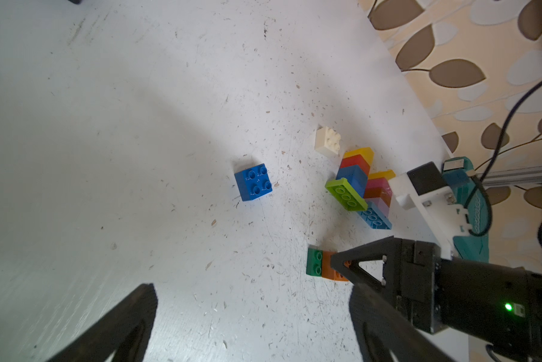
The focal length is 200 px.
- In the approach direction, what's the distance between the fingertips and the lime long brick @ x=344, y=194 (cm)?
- Roughly 19.6 centimetres ahead of the tips.
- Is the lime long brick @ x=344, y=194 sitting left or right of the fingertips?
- Going by the photo, right.
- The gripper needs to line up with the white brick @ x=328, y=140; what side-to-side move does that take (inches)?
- Should be 4.3 inches to the right.
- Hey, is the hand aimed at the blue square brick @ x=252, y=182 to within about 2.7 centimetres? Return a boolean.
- true
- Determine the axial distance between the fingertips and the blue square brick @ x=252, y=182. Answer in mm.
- About 131 millimetres along the axis.
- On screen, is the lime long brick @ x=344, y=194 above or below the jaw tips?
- In the photo, the lime long brick @ x=344, y=194 is above the jaw tips.
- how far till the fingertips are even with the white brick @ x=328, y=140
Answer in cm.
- 22.3 centimetres from the fingertips.
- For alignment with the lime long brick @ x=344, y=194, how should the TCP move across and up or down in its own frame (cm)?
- Move the gripper 13.7 centimetres to the right and 6.4 centimetres down.
